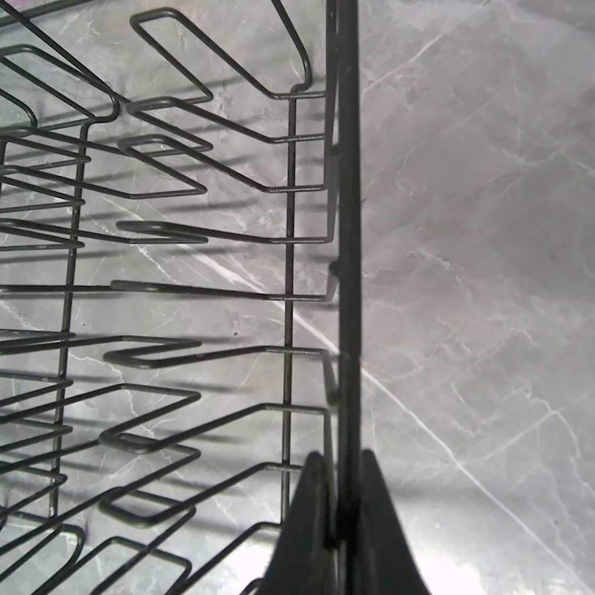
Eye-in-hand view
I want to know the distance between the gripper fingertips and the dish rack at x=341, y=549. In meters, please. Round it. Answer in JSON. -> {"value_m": 0.02}
